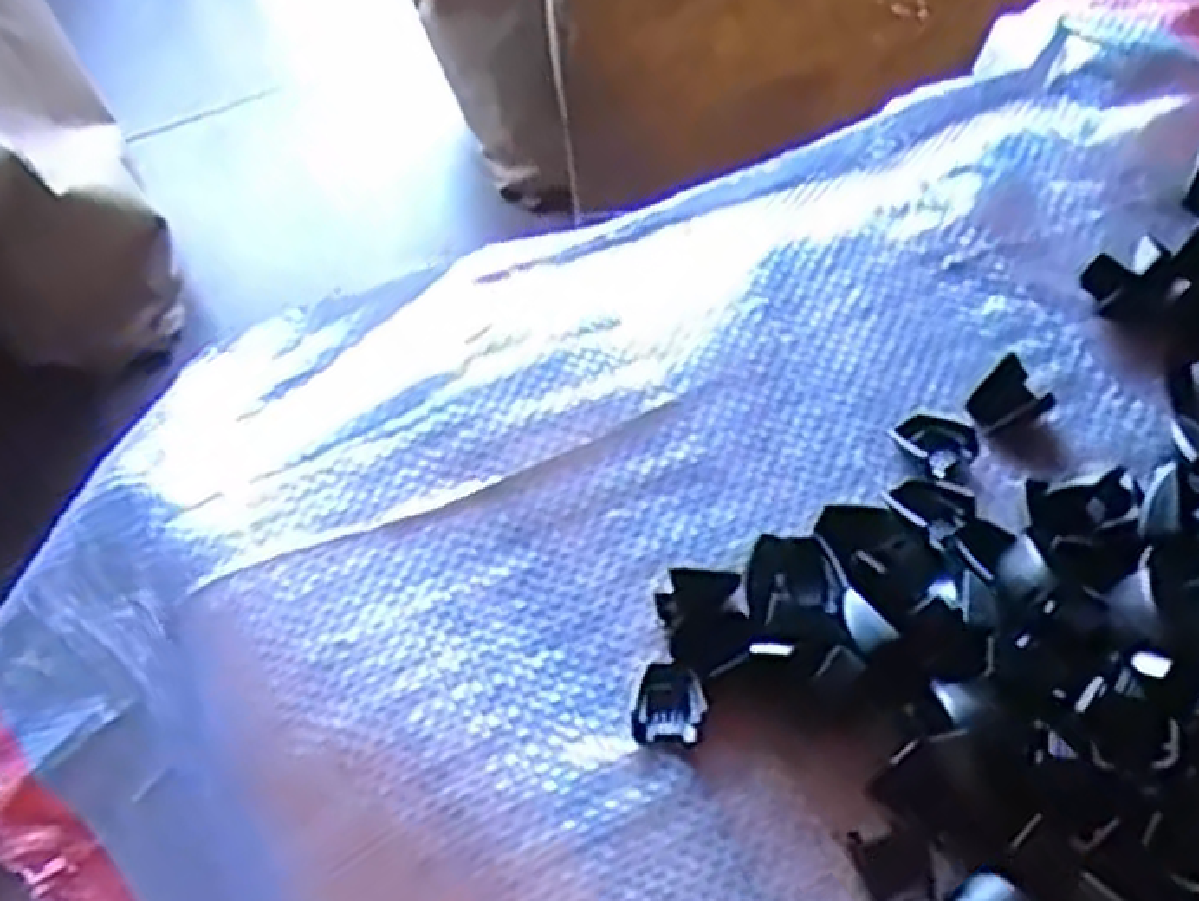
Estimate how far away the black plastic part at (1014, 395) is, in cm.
38.0
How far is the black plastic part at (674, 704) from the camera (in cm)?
33.1
